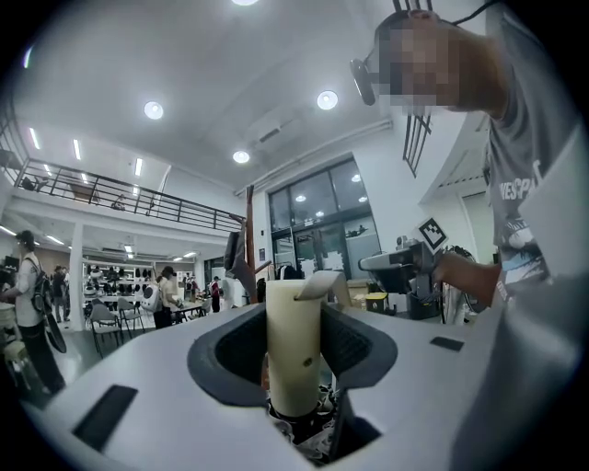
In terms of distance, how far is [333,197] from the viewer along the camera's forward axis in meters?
4.311

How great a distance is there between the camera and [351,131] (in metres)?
3.579

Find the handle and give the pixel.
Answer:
(294,346)

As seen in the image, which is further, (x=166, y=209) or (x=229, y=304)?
(x=229, y=304)

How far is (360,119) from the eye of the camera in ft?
10.476

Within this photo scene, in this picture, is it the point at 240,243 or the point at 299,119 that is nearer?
the point at 240,243

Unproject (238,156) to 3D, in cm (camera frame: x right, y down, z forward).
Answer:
(-170.8, -262.9, 407.9)

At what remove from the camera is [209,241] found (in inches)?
167.04

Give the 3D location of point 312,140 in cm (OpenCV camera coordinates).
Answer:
(73.3, -320.1, 406.4)

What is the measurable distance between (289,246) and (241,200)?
10.944 ft

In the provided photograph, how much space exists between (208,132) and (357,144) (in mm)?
5050

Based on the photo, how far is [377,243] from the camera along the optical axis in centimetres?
344.4

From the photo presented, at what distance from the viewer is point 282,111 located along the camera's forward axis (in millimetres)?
3122

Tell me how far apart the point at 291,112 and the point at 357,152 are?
2.321m

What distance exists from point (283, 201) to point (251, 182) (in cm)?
178.4

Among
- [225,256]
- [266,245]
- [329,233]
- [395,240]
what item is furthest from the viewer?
[266,245]

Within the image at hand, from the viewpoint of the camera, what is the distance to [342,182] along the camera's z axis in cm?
418.2

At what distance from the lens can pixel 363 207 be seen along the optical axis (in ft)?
12.298
